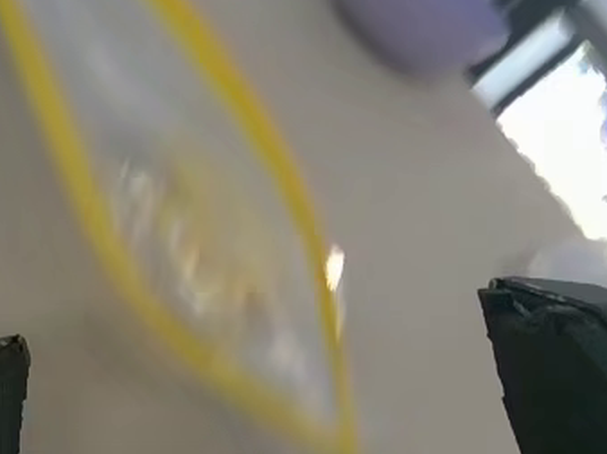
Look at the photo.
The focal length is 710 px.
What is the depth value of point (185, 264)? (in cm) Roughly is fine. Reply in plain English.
Its depth is about 21 centimeters.
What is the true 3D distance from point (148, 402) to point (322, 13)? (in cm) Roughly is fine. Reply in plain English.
Close to 30 centimeters.
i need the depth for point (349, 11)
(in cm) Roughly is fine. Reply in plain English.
That's 45 centimeters.
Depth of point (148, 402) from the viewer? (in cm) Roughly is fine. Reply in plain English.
Roughly 17 centimeters from the viewpoint.
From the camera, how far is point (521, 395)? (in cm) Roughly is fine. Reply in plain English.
I'd say 9 centimeters.
